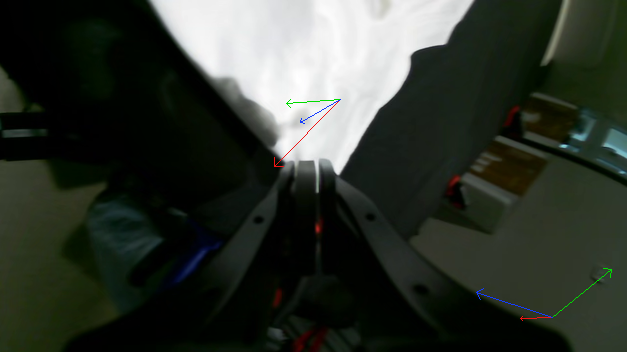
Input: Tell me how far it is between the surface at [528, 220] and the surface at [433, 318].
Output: 201.9 centimeters.
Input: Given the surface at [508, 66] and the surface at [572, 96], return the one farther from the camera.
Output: The surface at [572, 96].
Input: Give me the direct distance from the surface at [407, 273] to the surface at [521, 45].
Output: 56.1 centimeters.
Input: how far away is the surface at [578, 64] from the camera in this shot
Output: 59.4 centimeters.
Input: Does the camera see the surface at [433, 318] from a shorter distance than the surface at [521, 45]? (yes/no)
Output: Yes.
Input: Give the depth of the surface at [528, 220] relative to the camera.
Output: 160.1 centimeters.
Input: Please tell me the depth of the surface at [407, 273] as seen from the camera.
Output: 6.0 centimeters.
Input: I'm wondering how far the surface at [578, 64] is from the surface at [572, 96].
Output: 8.1 centimeters.
